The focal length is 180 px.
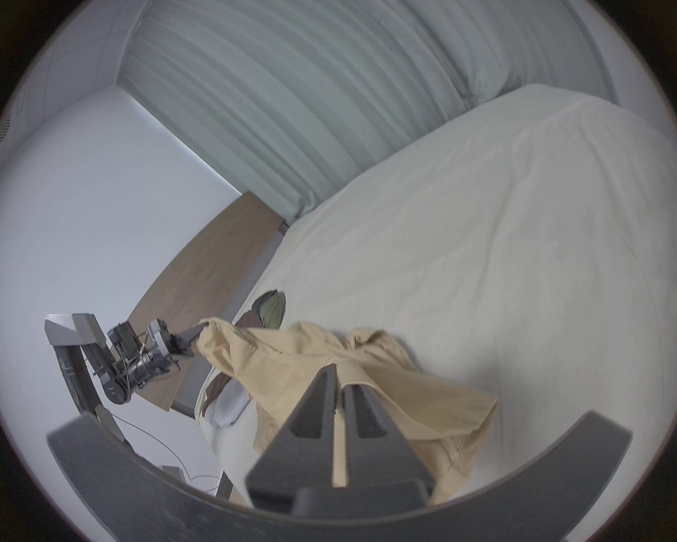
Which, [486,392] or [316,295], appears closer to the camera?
[486,392]

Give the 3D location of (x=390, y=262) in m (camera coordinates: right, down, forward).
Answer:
(0.108, -0.018, 0.367)

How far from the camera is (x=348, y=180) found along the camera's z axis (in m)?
1.154

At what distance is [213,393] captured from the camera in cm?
44.5

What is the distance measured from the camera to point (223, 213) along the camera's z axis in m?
1.114

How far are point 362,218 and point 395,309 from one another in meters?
0.401

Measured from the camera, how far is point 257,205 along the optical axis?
134.1 centimetres

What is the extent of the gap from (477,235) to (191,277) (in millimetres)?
1209

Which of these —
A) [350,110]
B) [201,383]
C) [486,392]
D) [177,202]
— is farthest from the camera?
[177,202]

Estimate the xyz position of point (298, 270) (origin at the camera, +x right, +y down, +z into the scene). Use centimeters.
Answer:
(-15.7, -0.6, 71.0)

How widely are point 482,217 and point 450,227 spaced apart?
6.2cm

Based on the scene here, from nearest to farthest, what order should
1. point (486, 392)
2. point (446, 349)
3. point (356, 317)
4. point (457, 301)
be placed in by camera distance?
point (486, 392) → point (446, 349) → point (457, 301) → point (356, 317)

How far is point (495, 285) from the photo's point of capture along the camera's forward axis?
0.187 metres

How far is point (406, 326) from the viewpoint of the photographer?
9.99 inches

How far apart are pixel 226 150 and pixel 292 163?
52.8 cm

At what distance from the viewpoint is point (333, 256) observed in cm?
57.6

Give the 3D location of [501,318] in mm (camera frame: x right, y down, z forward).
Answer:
(187, 53, 161)

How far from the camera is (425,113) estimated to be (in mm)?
754

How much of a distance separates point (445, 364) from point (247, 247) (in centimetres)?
127.5

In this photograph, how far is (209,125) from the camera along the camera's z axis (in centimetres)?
91.3

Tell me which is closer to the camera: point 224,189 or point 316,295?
point 316,295

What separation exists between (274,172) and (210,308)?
993 mm

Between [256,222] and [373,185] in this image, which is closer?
[373,185]
